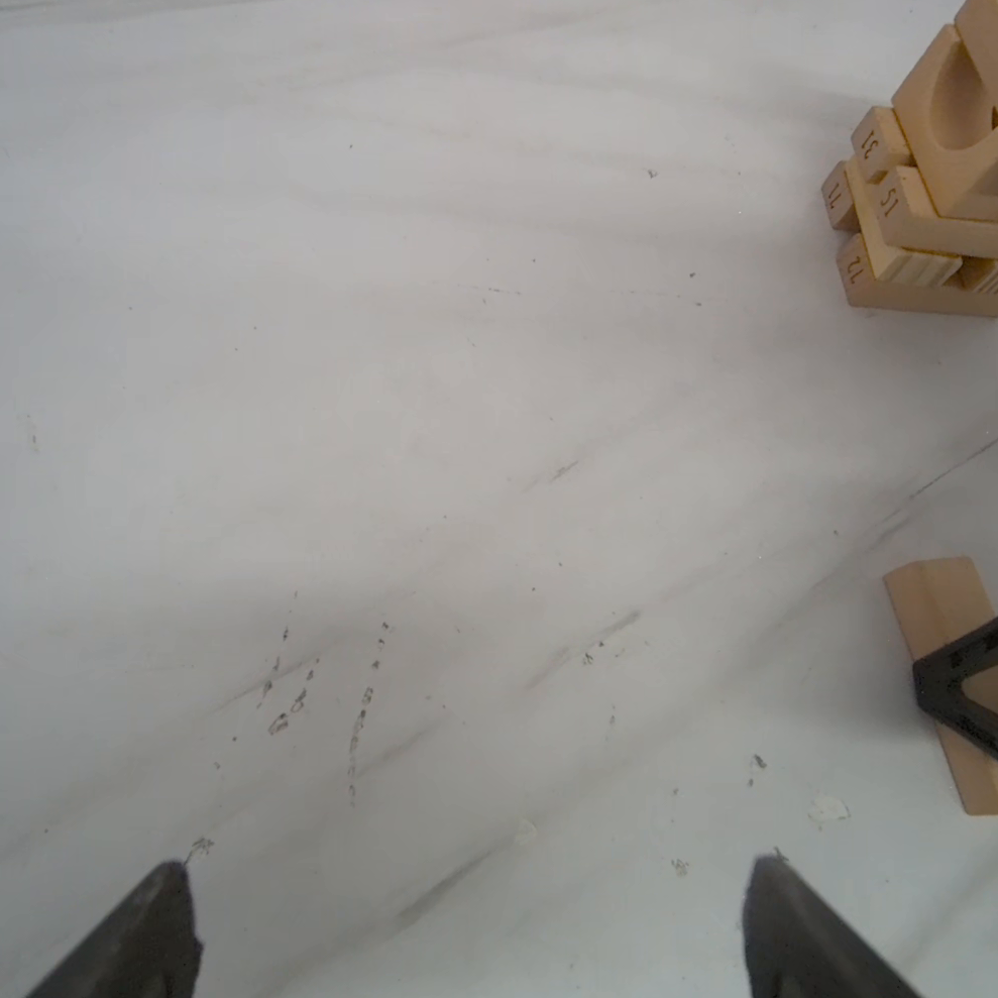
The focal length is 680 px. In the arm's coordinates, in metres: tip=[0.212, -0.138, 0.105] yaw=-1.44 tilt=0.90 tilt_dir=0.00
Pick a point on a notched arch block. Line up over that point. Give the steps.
Notched arch block: pixel (962, 114)
Spot straight below the gripper: (407, 876)
Gap right in the image ≈ 0.191 m
Gap up in the image ≈ 0.235 m
Image right, in the arm's axes = (cos(yaw), sin(yaw)) = (cos(-1.44), sin(-1.44)) = (0.130, -0.991)
Image up, in the arm's axes = (-sin(yaw), cos(yaw)) = (0.991, 0.130)
Move = gap right × image right + gap up × image up = 0.191 × (0.130, -0.991) + 0.235 × (0.991, 0.130) = (0.258, -0.159) m
Goal = tip + move = (0.212, -0.138) + (0.258, -0.159) = (0.470, -0.297) m
Length of the move = √(0.258² + (-0.159)²) = 0.303 m
Already lined up (within 0.02 m)? 0.303 ≥ 0.02, so no
